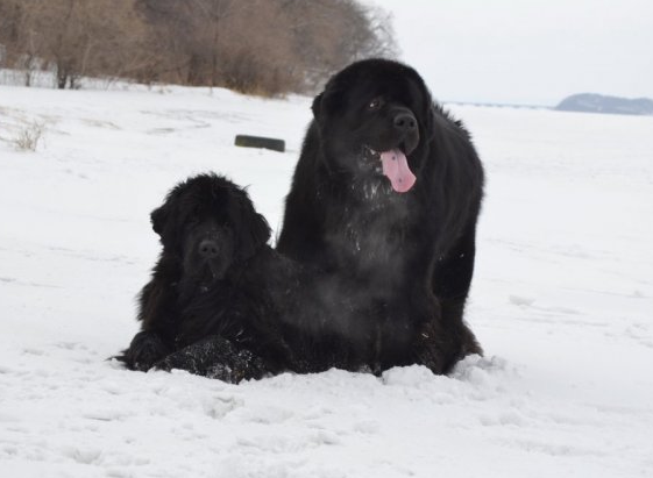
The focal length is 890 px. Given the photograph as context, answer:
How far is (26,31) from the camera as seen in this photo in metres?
25.8

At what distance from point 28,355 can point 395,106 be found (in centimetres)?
210

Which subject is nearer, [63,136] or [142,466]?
[142,466]

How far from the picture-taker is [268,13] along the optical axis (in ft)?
140

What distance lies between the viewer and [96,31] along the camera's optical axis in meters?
27.3

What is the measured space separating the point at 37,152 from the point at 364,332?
853cm

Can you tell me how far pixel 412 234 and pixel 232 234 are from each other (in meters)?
0.91

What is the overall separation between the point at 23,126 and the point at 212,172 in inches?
415

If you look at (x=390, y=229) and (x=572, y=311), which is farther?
(x=572, y=311)

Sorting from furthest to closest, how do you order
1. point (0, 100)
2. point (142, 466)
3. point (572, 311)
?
1. point (0, 100)
2. point (572, 311)
3. point (142, 466)

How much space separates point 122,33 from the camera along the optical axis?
28.4 m

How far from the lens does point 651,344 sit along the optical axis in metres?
6.08

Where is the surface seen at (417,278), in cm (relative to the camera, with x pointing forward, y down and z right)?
(461, 20, 47)

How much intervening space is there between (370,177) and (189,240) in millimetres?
970

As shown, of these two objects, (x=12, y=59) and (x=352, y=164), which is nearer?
(x=352, y=164)

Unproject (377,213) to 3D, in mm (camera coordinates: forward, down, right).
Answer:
(4489, -128, 257)

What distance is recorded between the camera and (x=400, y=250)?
4541 millimetres

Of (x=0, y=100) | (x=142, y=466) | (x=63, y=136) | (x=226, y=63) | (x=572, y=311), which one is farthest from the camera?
(x=226, y=63)

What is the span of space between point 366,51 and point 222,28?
38186mm

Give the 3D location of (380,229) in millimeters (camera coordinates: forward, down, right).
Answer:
(4505, -47, 270)

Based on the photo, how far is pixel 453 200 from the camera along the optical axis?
4904mm

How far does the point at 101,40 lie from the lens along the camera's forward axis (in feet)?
89.9

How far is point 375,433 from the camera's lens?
354 cm
